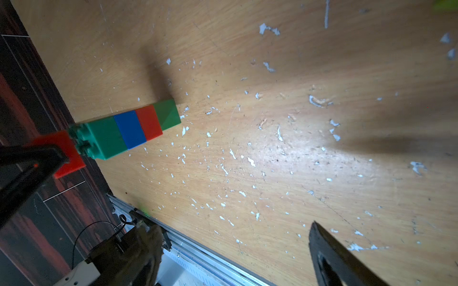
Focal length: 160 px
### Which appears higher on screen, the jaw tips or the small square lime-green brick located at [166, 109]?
The small square lime-green brick located at [166, 109]

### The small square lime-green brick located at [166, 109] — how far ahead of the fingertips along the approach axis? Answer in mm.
124 millimeters

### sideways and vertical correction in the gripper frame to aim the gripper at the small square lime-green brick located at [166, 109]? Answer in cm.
Left by 8 centimeters and up by 3 centimeters

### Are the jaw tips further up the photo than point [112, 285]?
Yes

